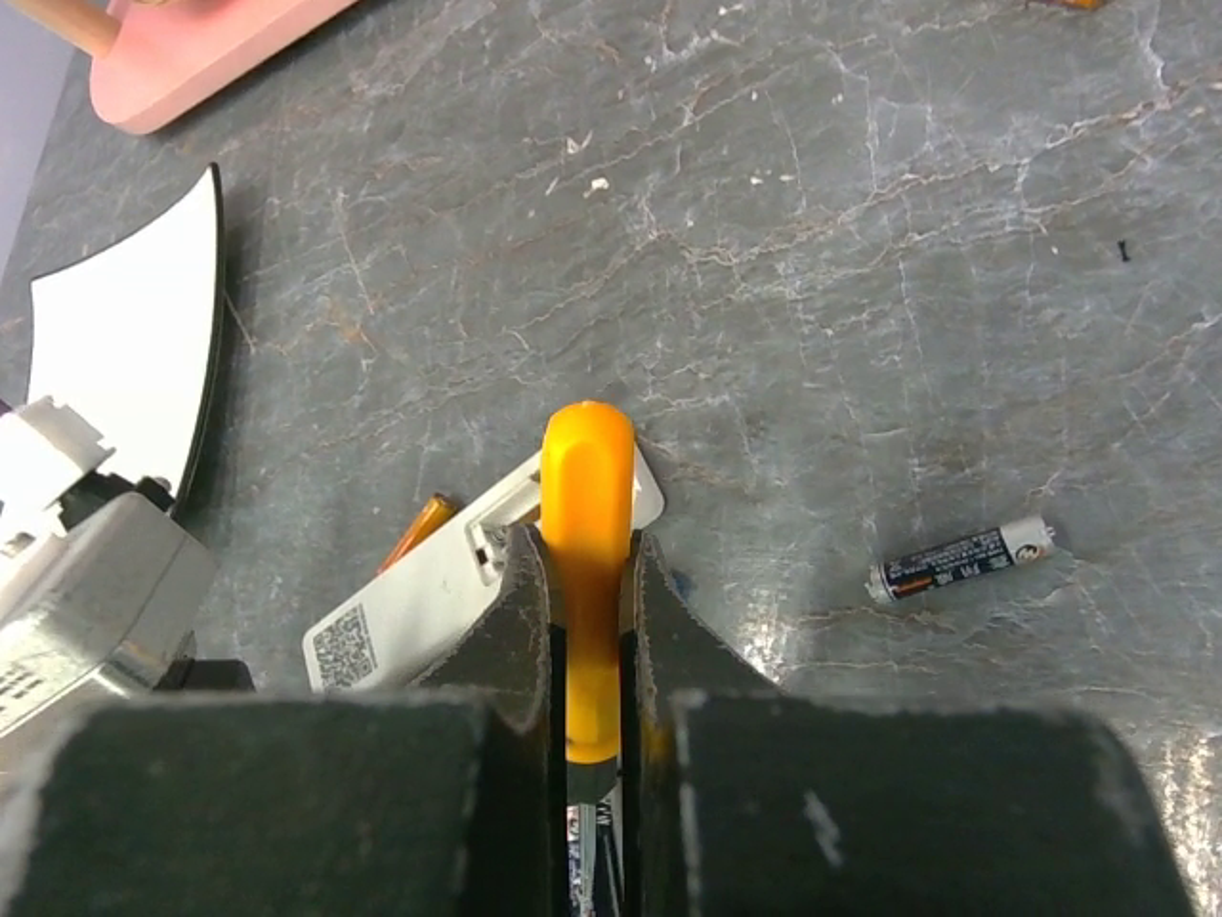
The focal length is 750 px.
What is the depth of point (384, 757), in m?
0.03
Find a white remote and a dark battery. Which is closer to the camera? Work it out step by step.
White remote: at (478, 574), depth ≈ 24.0 cm
Dark battery: at (961, 568), depth ≈ 17.8 cm
Depths: 17.8 < 24.0
Closer to the camera: dark battery
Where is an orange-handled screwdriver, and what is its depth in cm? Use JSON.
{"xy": [587, 488], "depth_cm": 12.0}
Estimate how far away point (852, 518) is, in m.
0.20
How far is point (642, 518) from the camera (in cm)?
23.3
